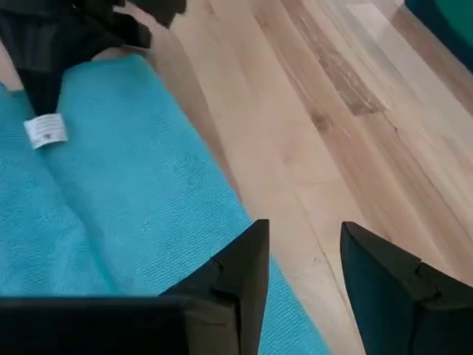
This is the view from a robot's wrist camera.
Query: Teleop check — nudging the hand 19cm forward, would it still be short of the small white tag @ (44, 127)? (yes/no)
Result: no
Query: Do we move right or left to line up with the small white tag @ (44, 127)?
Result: left
